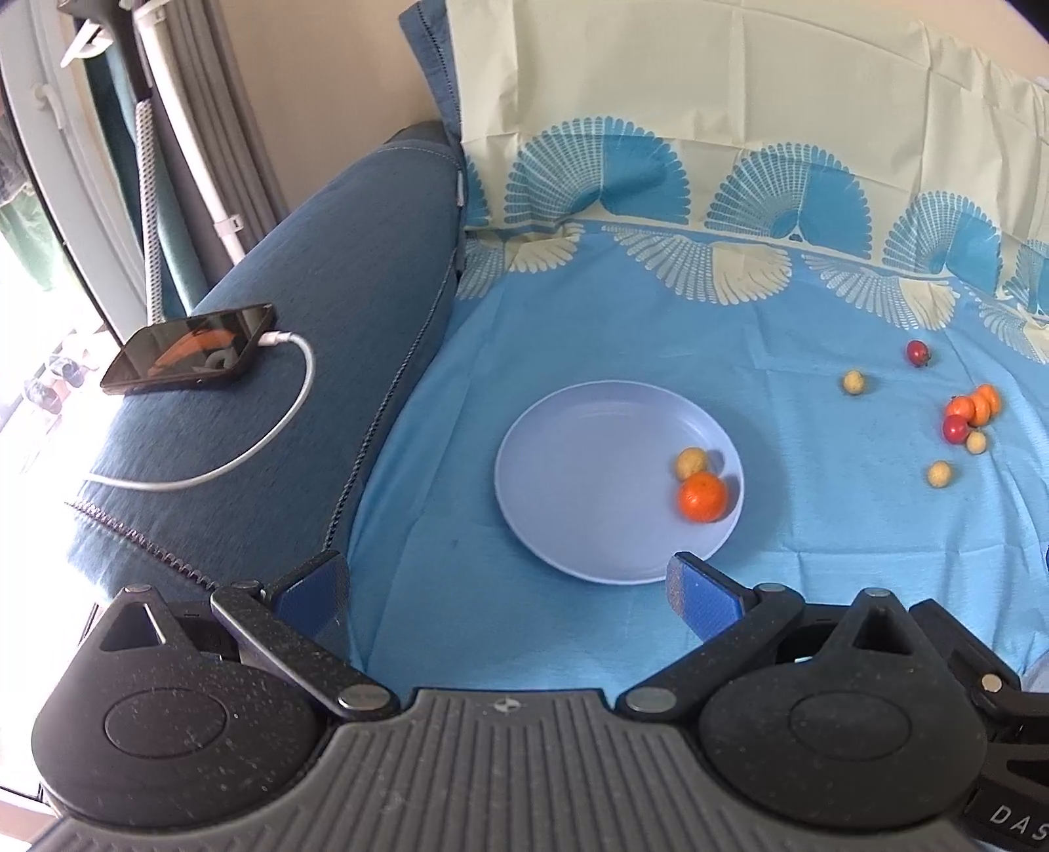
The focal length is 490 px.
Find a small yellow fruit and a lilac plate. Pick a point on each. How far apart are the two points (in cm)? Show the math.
Small yellow fruit: pixel (691, 462), depth ≈ 36.2 cm
Lilac plate: pixel (577, 459), depth ≈ 39.5 cm
Gap across the image ≈ 8.6 cm
Depth gap = 39.5 - 36.2 = 3.3 cm
Straight-line distance = √(gap across the image² + depth gap²) = √(8.6² + 3.3²) = 9.2 cm
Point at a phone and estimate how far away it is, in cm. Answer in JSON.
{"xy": [191, 347], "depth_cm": 29.1}
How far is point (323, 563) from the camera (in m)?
0.120
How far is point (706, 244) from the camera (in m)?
0.575
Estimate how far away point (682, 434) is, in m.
0.396
